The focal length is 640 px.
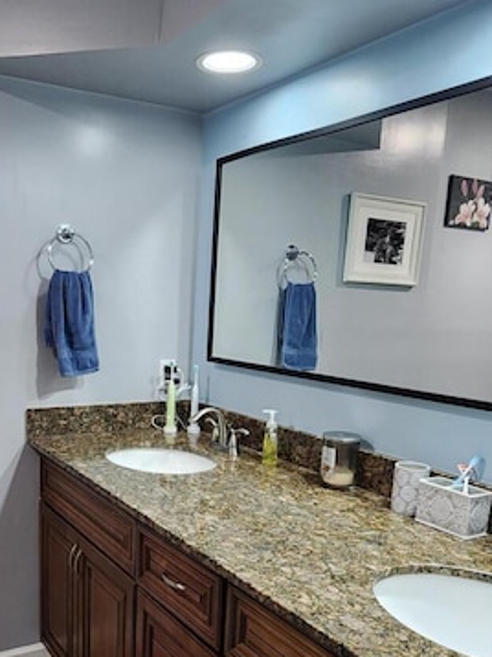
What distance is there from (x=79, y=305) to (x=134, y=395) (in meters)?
0.45

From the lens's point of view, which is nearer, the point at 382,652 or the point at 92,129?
the point at 382,652

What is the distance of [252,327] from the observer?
2290 mm

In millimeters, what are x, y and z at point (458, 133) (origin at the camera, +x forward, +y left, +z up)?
(1684, -466, 429)

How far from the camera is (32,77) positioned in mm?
2121

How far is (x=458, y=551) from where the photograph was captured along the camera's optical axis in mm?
1398

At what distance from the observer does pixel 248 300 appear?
2.31 meters

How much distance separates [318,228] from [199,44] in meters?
0.61

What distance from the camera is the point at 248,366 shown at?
2.28 m

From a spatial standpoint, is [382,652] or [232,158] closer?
[382,652]

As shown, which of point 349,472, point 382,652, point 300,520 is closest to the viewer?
point 382,652

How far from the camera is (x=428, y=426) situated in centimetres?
171

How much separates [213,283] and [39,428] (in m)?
0.84

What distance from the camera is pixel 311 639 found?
1.04 meters

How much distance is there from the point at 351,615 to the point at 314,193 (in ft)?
4.42

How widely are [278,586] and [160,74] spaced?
1.61 metres

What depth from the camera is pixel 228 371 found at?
2.39 m

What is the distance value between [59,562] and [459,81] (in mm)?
1783

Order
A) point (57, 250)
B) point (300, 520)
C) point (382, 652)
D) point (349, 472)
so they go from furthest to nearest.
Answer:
point (57, 250) > point (349, 472) > point (300, 520) > point (382, 652)

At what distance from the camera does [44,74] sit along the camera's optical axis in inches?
82.3

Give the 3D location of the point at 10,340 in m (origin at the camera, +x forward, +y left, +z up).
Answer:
(2.12, 0.82, -0.05)

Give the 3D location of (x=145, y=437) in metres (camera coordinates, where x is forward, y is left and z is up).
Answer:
(2.31, 0.38, -0.41)

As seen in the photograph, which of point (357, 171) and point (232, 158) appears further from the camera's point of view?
point (232, 158)
